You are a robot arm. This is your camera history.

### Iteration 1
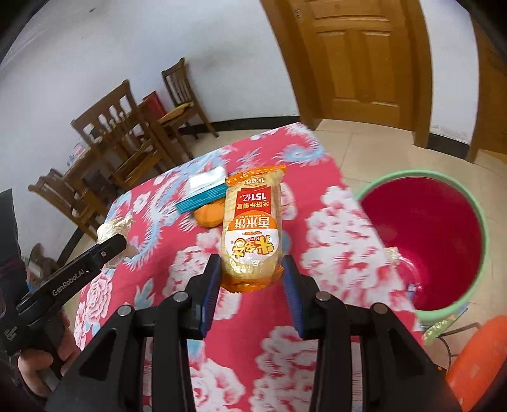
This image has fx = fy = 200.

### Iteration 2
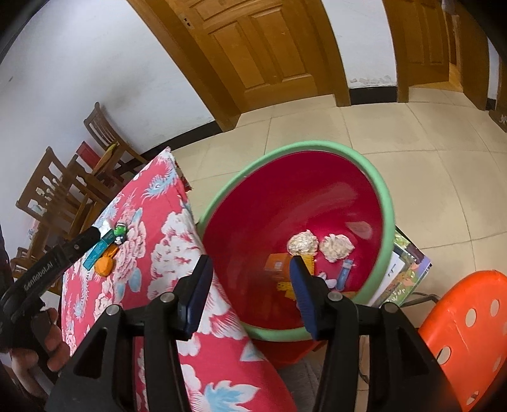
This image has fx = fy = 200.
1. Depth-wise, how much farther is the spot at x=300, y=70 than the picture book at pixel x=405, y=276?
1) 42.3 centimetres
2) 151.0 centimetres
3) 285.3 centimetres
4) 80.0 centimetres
4
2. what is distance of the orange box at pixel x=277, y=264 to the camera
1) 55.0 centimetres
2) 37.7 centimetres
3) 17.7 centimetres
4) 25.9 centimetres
2
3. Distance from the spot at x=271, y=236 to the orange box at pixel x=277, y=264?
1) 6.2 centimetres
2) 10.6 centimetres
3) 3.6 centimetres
1
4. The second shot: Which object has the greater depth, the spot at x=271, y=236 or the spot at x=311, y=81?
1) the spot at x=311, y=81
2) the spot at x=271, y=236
1
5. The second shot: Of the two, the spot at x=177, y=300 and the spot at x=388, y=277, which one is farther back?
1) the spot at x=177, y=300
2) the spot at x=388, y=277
2
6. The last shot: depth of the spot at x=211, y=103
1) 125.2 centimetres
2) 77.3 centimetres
1
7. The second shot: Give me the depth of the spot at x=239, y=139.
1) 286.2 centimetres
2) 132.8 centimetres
2
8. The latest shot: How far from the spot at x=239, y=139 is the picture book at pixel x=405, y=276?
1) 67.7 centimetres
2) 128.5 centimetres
2
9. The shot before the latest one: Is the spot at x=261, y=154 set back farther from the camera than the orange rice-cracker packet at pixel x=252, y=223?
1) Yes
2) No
1
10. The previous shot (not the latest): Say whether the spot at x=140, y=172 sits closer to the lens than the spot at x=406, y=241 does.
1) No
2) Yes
1
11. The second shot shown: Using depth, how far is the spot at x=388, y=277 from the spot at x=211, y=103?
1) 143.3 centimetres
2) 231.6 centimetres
1
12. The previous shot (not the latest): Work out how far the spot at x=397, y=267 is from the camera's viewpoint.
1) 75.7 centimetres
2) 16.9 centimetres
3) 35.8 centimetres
3
